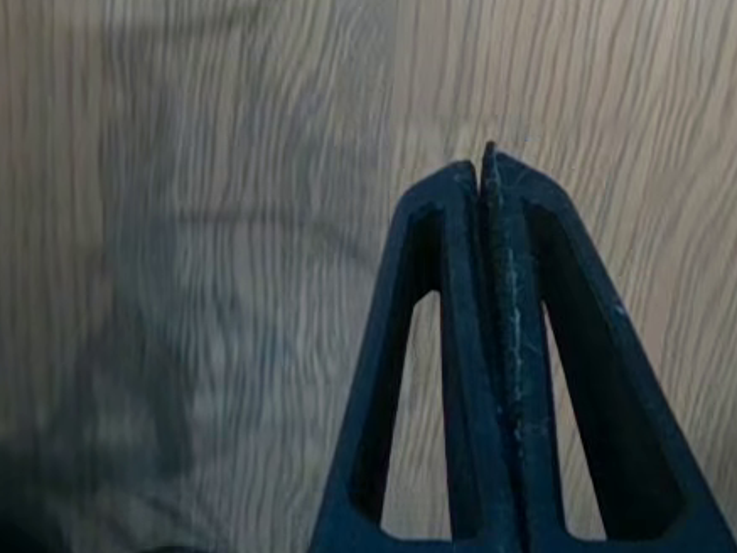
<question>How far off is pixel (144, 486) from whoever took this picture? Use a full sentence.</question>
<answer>From the lens, pixel (144, 486) is about 0.586m away.</answer>
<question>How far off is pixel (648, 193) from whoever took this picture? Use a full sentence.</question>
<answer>From the lens, pixel (648, 193) is about 0.521m away.</answer>
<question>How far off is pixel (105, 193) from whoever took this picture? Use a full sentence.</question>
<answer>From the lens, pixel (105, 193) is about 0.502m away.</answer>
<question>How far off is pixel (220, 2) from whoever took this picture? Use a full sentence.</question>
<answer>From the lens, pixel (220, 2) is about 0.462m away.</answer>
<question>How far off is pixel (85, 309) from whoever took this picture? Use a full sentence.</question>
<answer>From the lens, pixel (85, 309) is about 0.531m away.</answer>
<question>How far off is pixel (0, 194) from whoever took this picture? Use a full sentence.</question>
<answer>From the lens, pixel (0, 194) is about 0.498m away.</answer>
